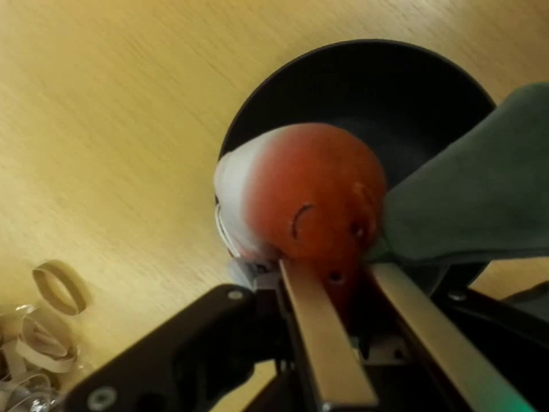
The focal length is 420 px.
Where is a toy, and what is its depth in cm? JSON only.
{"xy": [319, 183], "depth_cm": 12.8}
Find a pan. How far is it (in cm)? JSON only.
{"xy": [387, 92], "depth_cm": 27.5}
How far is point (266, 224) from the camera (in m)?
0.132
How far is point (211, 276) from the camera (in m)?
0.346
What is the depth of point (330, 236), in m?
0.128
